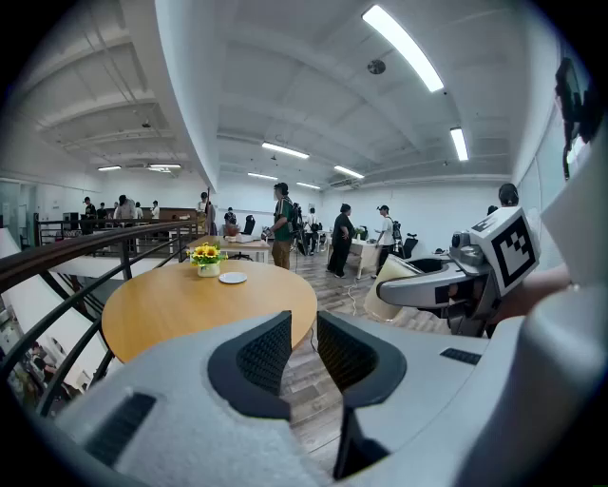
Between the point at <409, 135> and the point at <344, 259>, what's the distance?
Options: 375 cm | 192 cm
375 cm
How far away does the point at <409, 135> sit from the point where this was shot?
Options: 277 cm | 486 cm
277 cm
Is the point at <223, 168> more than 200 cm from where the picture was taken?
Options: Yes | No
Yes
What's the depth to the point at <370, 148>?
Options: 895 cm | 591 cm | 390 cm
390 cm
Tell me if the point at <344, 259> is beyond 700 cm from the camera.
Options: Yes | No
No
